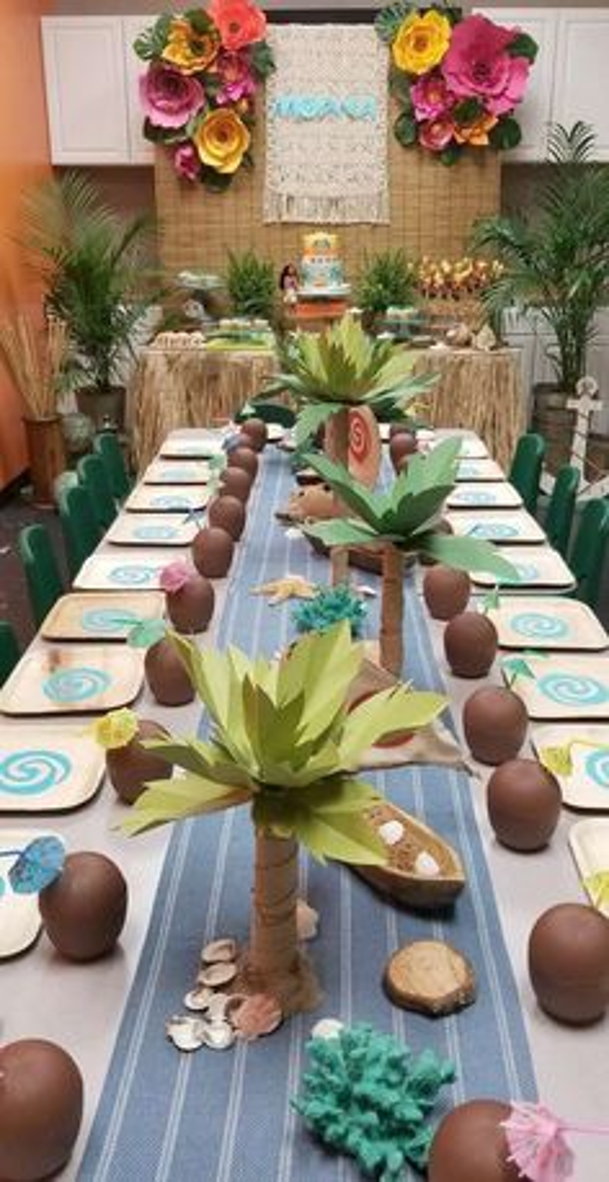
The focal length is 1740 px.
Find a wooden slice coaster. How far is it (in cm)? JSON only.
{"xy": [429, 979], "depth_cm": 195.9}
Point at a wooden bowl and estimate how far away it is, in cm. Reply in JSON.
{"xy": [406, 863], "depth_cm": 213.7}
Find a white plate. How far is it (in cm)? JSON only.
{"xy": [532, 571], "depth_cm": 330.2}
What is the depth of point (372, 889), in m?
2.156
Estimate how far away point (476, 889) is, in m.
2.151
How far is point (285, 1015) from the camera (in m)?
1.937
